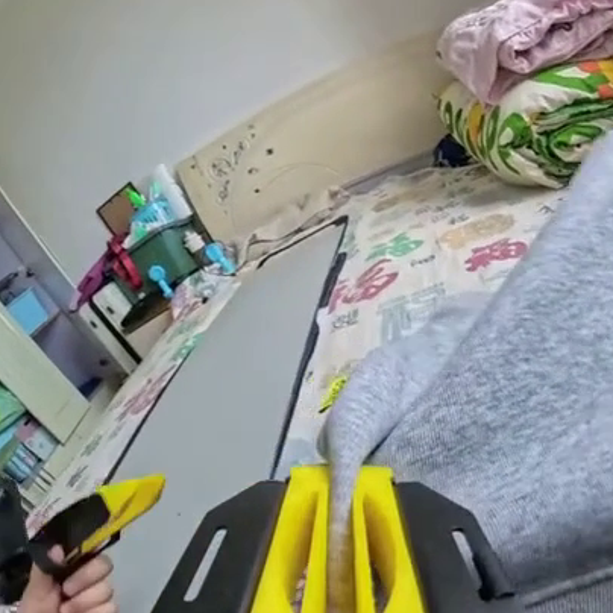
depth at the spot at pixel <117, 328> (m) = 2.9
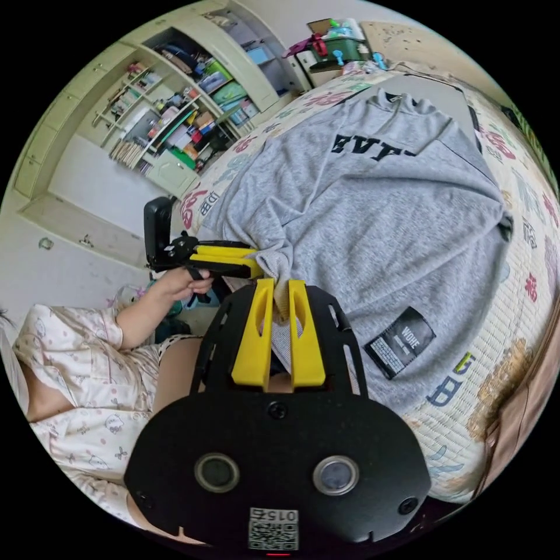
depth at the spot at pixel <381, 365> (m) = 0.2
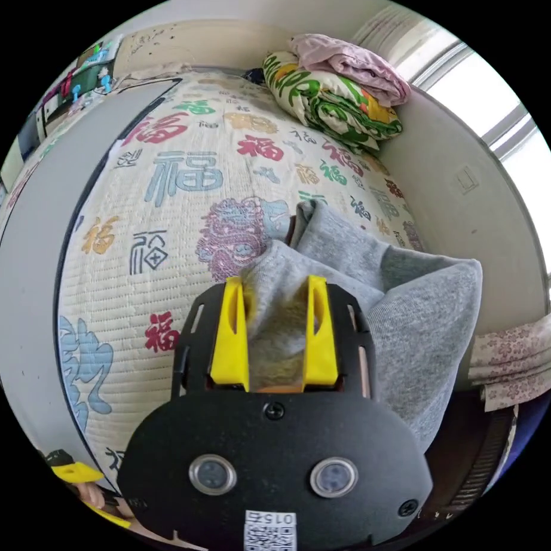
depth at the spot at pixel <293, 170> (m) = 0.5
